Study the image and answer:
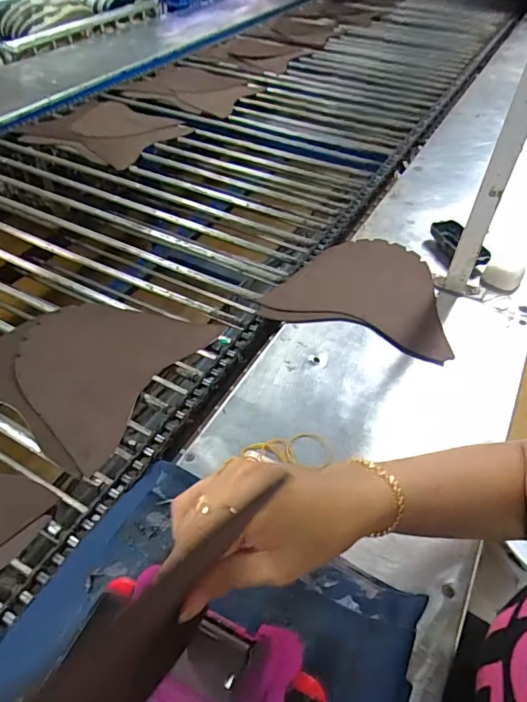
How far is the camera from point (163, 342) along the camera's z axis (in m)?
0.645

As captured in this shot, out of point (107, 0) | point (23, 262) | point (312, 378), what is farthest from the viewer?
point (107, 0)

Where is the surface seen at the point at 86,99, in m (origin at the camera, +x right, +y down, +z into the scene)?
(-0.454, -0.646, 1.214)

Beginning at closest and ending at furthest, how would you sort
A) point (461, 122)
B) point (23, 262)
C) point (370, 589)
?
point (370, 589) < point (23, 262) < point (461, 122)

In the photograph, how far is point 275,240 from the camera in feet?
2.578

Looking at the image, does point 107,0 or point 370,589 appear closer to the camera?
point 370,589

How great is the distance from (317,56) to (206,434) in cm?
141.8

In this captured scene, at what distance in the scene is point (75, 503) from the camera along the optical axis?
0.478 metres

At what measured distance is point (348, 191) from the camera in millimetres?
906

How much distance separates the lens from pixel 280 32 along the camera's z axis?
66.34 inches

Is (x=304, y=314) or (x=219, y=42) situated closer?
(x=304, y=314)

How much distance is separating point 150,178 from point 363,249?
1.551 feet

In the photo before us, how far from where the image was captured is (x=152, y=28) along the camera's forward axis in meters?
1.733

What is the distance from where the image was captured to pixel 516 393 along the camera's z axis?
658 mm

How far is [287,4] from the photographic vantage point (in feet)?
5.947

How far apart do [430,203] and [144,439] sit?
0.671 m

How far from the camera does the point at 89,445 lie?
0.524 metres

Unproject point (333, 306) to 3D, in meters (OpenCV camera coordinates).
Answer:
(0.105, -0.066, 0.707)

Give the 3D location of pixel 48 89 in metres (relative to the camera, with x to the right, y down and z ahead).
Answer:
(-0.574, -0.699, 1.266)

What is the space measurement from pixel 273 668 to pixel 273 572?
2.57 inches

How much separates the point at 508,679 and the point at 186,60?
1.653 meters

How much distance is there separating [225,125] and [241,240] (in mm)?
470

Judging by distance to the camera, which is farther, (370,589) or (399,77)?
(399,77)
